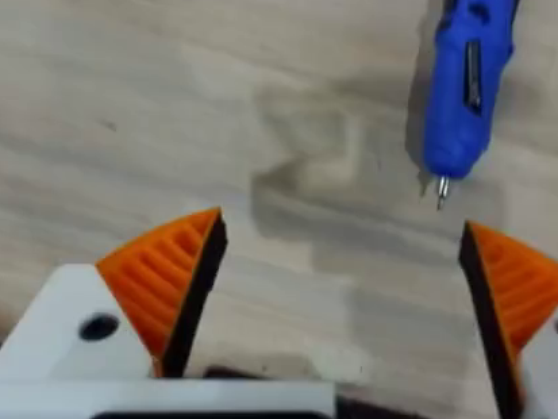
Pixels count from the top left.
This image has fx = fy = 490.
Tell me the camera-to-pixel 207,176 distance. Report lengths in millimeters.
around 385 millimeters
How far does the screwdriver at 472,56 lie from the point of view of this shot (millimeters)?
around 315 millimeters
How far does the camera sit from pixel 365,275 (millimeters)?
around 393 millimeters
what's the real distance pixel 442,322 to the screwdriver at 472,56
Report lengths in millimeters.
around 211 millimeters
